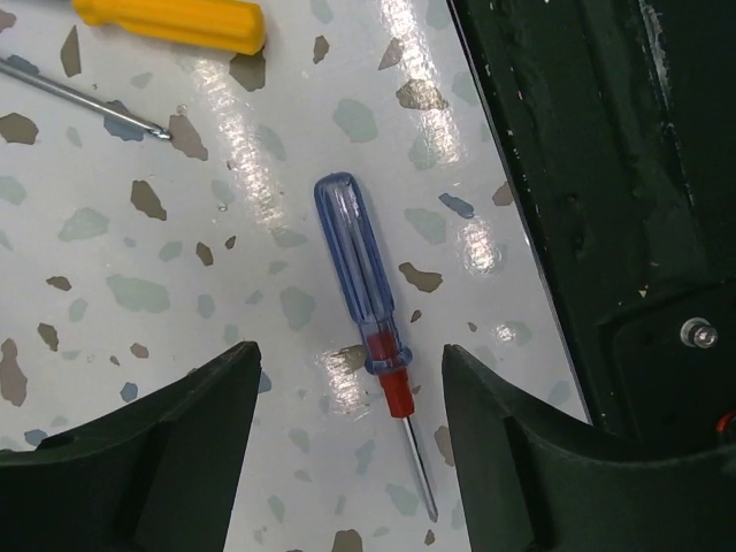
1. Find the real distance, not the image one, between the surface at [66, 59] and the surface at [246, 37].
7.7 centimetres
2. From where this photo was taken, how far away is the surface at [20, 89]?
17.6 centimetres
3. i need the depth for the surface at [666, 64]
17.2 centimetres
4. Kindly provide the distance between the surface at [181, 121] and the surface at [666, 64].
19.2 centimetres
